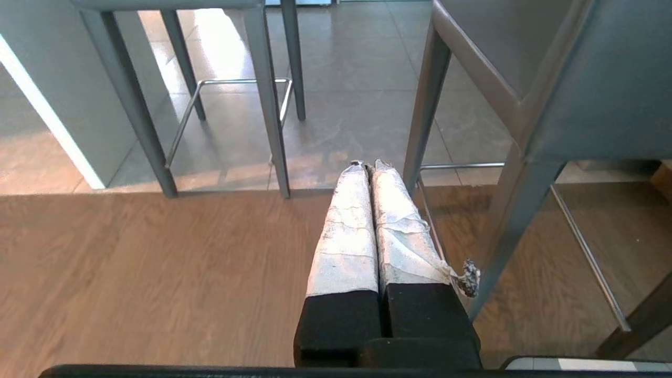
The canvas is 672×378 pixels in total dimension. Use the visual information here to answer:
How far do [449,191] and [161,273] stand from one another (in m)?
0.823

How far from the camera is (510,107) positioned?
13.70 inches

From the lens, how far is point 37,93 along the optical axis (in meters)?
0.810

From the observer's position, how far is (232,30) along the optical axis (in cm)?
196.5

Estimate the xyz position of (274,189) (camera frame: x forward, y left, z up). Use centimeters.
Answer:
(104.3, 19.3, 1.4)

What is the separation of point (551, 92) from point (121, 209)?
42.40 inches

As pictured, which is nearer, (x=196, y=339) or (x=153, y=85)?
(x=196, y=339)

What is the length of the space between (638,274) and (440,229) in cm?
48.0

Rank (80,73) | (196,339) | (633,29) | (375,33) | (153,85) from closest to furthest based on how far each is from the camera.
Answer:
(633,29)
(196,339)
(80,73)
(153,85)
(375,33)

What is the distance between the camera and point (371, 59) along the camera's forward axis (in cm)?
167.6

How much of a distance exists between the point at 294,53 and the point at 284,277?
0.714 meters

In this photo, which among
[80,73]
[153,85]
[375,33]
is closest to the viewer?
[80,73]

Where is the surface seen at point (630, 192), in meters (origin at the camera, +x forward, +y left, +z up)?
(1.024, -0.887, 0.004)

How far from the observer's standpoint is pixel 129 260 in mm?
864

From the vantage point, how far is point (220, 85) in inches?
58.85

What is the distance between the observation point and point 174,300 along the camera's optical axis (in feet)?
2.593

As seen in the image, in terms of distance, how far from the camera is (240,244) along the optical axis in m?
0.899

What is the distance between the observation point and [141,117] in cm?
82.3

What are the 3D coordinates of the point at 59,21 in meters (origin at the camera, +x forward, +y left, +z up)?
(0.868, 0.718, 0.444)

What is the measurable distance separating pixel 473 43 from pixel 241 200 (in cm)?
76.4

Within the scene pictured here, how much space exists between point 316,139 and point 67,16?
2.529 ft

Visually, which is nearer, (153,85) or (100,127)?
(100,127)

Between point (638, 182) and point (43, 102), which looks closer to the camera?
point (43, 102)
